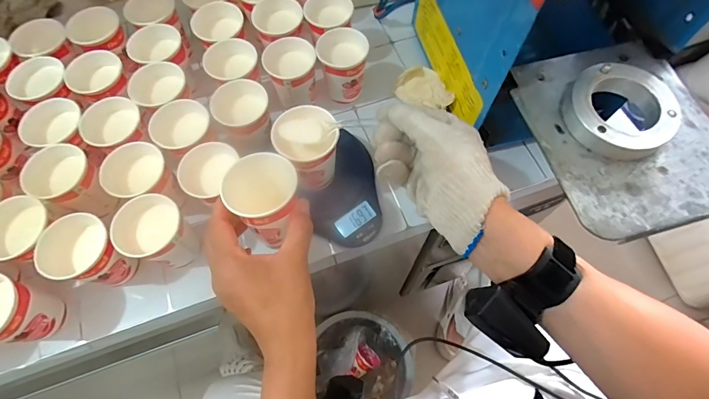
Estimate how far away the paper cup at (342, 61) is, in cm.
51.1
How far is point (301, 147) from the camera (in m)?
0.384
